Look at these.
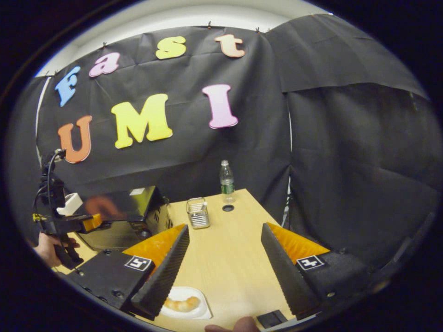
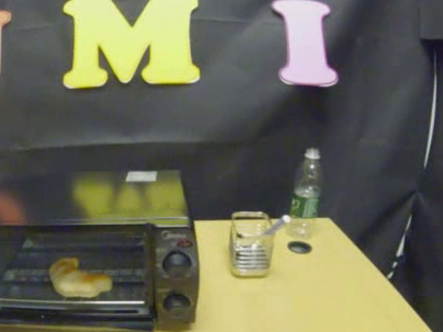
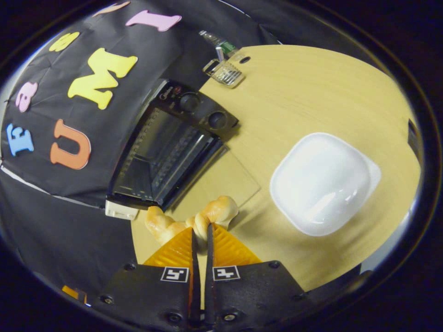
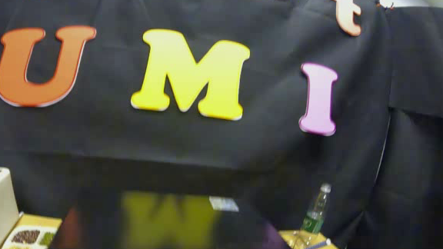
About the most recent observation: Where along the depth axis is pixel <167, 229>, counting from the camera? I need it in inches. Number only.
10.8
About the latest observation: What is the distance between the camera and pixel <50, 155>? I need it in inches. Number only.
21.6
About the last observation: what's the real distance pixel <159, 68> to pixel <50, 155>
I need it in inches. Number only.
15.8
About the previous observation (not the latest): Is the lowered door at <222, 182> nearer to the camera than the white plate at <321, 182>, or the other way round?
white plate
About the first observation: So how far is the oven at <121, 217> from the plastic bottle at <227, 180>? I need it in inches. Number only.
18.5
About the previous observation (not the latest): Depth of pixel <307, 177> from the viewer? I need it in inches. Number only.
8.0
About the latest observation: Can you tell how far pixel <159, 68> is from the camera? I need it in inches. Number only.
26.4
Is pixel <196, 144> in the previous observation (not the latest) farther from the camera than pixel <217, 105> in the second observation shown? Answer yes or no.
no
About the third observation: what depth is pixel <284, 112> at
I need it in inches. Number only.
10.6
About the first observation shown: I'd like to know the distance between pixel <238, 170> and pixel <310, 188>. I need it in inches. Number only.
19.6
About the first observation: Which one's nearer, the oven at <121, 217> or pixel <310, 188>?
oven at <121, 217>
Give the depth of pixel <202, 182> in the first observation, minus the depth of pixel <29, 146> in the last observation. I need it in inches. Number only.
13.9
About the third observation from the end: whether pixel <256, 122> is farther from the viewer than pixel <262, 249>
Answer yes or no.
yes
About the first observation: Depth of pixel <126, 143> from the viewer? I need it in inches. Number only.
28.4
